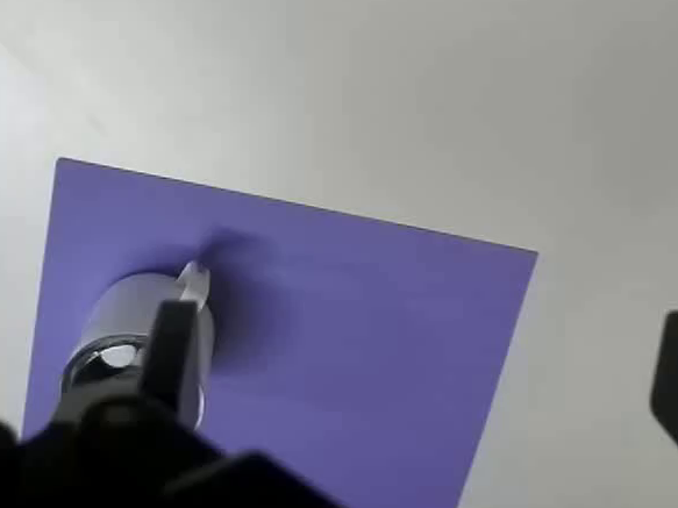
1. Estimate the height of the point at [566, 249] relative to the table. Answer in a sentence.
Its height is 0.0 in.
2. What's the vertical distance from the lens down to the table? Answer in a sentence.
The camera is at 21.0 in.
